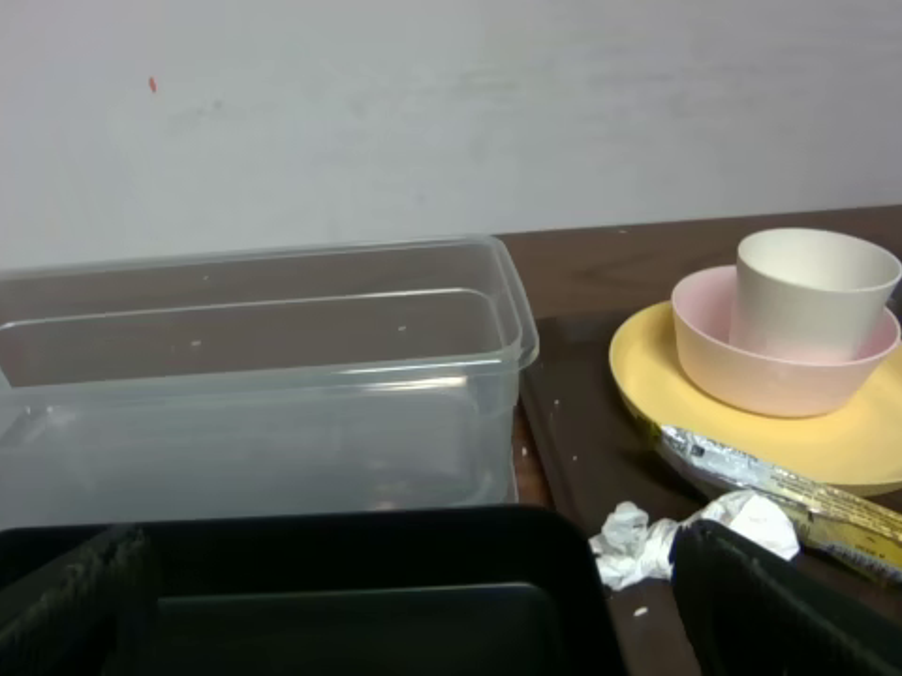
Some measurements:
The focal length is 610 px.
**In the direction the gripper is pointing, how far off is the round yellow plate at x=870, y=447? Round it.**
19 centimetres forward.

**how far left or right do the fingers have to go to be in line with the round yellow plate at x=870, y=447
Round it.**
About 24 centimetres to the right.

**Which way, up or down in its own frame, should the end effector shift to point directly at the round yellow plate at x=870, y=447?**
Go down.

